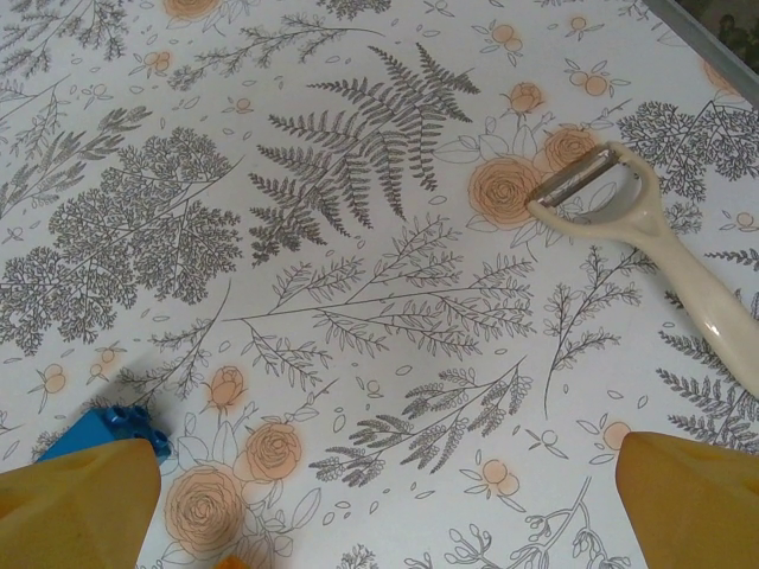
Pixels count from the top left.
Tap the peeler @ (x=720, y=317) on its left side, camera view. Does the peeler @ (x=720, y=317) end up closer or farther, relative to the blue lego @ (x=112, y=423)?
Farther
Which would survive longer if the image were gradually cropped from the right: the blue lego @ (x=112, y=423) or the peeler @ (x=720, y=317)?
The blue lego
